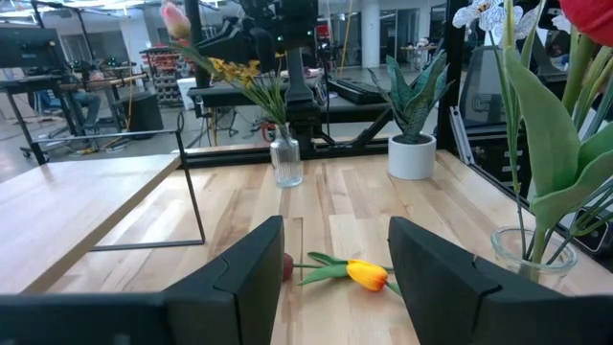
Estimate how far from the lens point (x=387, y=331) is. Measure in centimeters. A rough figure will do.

Approximately 34 cm.

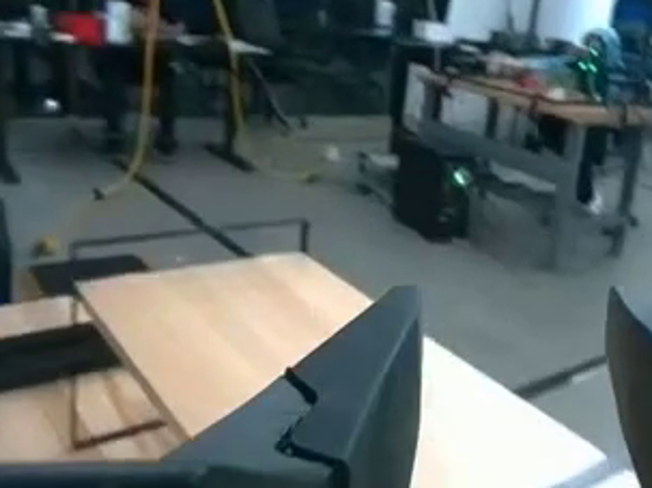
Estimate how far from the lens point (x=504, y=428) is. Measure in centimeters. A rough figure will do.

Approximately 43 cm.

